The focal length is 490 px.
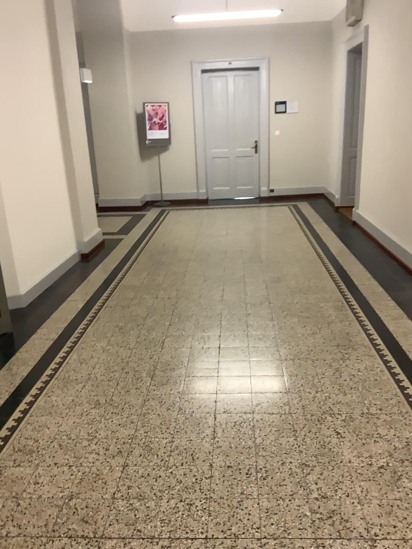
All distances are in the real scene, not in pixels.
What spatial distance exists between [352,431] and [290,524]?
68 cm

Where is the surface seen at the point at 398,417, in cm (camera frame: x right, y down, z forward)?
(97, 72, 247)

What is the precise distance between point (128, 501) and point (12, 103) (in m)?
3.45

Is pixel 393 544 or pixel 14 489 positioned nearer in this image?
pixel 393 544

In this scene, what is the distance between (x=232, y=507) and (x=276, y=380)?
40.7 inches

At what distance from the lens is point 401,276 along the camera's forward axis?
15.0 feet

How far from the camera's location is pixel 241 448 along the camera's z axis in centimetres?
231

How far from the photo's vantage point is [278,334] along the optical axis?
3.50 m

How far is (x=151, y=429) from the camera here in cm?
249

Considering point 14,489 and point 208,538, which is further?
point 14,489

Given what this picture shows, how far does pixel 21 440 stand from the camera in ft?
8.01

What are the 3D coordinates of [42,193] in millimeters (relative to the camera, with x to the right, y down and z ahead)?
(-1587, -787, 4778)

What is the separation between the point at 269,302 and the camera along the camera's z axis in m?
4.10

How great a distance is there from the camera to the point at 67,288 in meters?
4.68

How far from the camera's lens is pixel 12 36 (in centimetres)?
414

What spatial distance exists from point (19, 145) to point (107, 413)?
271 cm

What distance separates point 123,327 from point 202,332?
62 centimetres

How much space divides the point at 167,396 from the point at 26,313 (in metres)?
1.87

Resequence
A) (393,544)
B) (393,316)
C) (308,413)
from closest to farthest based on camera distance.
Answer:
(393,544) → (308,413) → (393,316)

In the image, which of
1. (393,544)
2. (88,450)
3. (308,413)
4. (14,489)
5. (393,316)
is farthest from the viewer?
(393,316)

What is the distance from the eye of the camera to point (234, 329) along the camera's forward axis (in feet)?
11.8

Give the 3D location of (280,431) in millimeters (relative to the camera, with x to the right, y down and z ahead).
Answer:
(370, 777, 2422)
